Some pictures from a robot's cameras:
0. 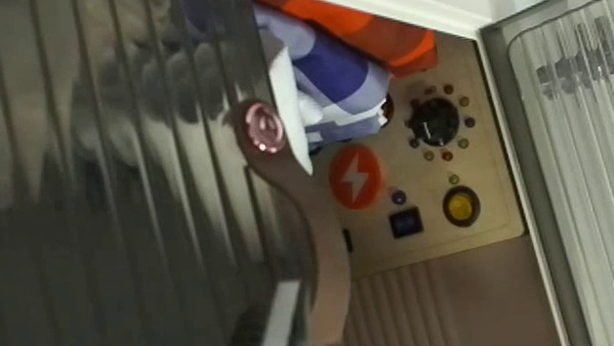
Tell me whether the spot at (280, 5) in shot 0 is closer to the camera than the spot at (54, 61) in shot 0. no
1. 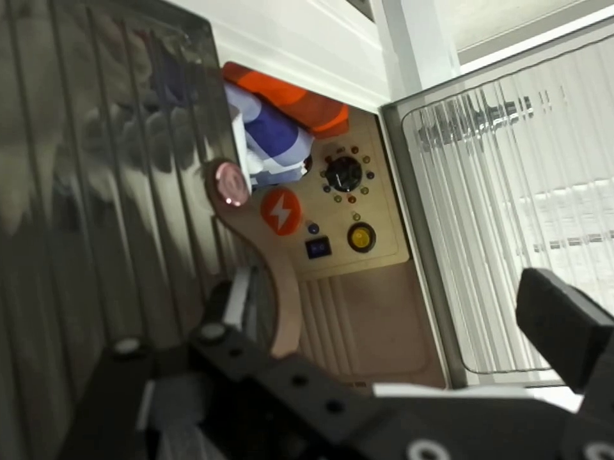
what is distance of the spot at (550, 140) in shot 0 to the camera 38.2 cm
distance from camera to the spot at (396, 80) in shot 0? 43.3 cm
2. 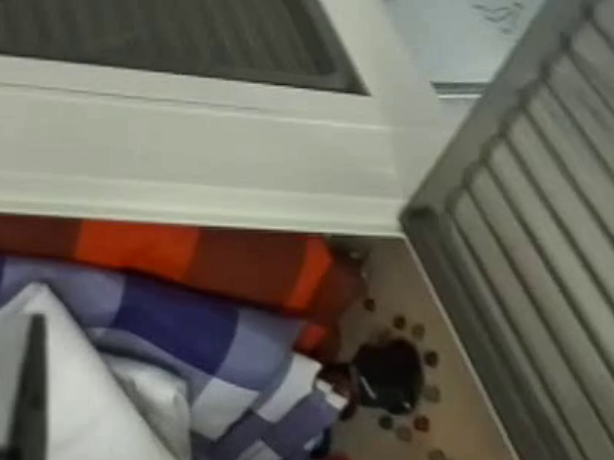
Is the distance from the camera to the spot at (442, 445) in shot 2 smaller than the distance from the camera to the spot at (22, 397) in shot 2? no
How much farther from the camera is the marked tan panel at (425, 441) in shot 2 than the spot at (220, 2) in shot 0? 16.8 cm
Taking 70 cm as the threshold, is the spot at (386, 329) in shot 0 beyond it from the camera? no
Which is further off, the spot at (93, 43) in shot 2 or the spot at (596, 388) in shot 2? the spot at (93, 43) in shot 2
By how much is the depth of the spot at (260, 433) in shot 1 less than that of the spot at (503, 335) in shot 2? 27.5 cm
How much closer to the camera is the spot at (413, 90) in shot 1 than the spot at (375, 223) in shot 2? 5.4 cm
